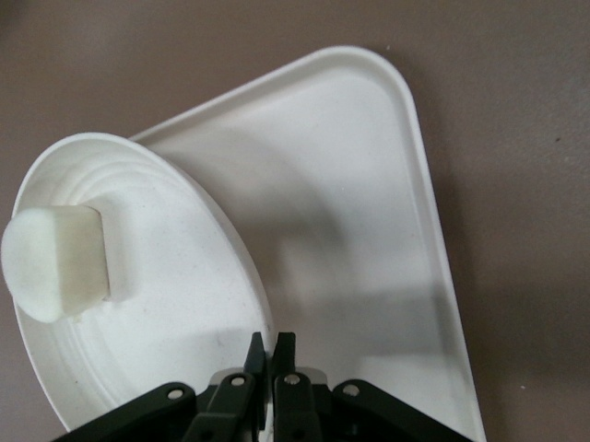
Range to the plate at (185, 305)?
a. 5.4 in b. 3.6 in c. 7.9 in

c

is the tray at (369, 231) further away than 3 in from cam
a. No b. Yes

b

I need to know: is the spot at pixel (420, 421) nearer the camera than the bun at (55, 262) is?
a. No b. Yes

b

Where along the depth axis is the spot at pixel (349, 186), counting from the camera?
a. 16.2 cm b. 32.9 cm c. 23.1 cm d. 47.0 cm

a

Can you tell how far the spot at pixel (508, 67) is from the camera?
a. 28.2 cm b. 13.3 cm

b

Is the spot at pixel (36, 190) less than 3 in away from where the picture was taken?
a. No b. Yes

a

